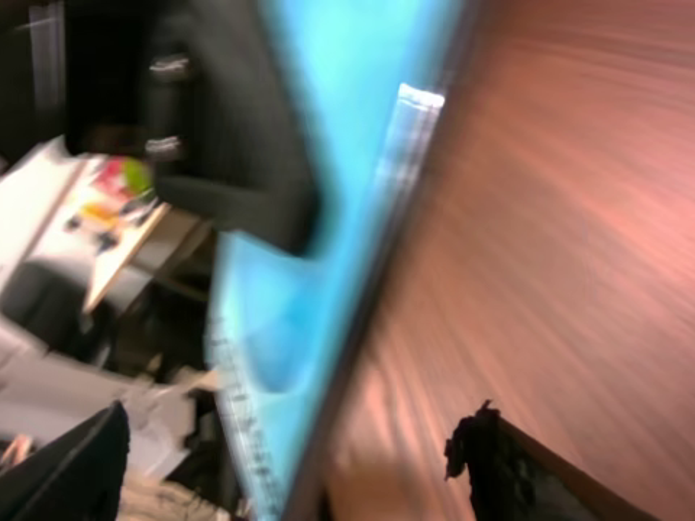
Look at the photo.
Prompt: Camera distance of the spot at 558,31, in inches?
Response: about 21.5 inches

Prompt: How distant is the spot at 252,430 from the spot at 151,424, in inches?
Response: about 12.3 inches

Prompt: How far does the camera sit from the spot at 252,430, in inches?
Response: about 4.5 inches

